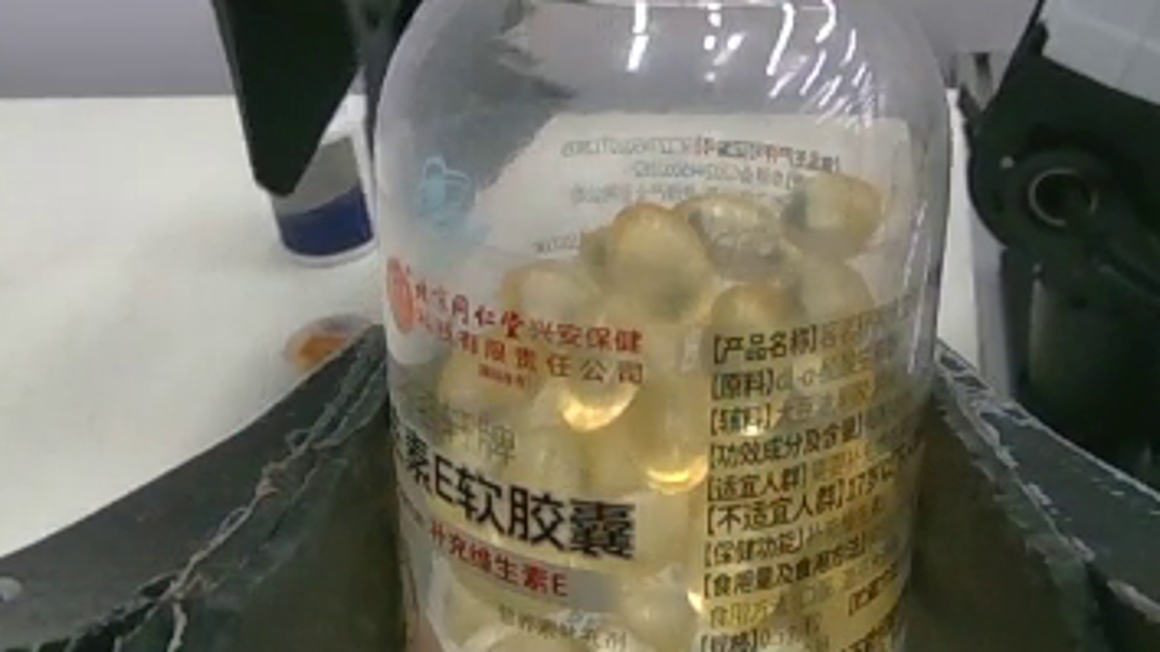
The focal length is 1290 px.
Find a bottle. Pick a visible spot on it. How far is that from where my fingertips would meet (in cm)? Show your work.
Where the fingertips would meet: at (664, 362), depth ≈ 14.9 cm
Bottle: at (666, 129), depth ≈ 9.3 cm
Forward = object depth − fingertip depth = 9.3 − 14.9 = -5.6 cm
Right of the fingertips ≈ 0.0 cm
Down from the fingertips ≈ -2.4 cm
Straight-line distance = √(forward² + right² + down²) = √((-5.6)² + 0.0² + (-2.4)²) = 6.1 cm
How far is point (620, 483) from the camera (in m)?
0.10
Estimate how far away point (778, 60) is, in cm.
9.5
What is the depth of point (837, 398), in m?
0.10
